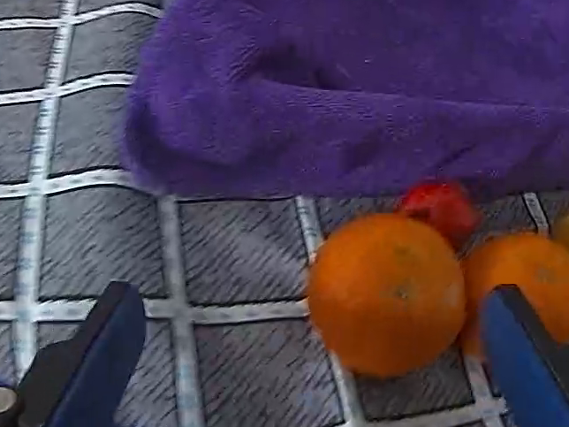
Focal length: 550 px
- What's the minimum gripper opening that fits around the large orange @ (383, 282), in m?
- It measures about 0.039 m.
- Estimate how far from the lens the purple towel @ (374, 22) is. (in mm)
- About 225 mm.
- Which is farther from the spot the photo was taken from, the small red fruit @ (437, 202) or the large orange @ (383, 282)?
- Looks like the small red fruit.
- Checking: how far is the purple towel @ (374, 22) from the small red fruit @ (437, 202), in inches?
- Estimated: 3.9 in.
